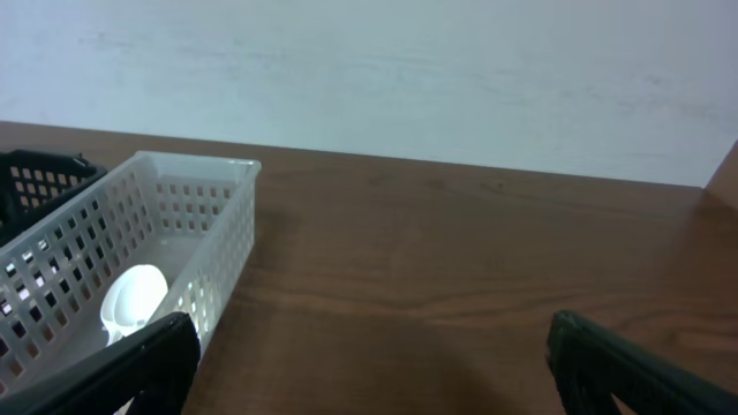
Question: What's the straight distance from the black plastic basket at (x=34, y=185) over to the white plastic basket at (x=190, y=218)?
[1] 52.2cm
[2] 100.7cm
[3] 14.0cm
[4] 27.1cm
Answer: 3

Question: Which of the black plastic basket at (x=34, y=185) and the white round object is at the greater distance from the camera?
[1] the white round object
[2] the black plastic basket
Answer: 2

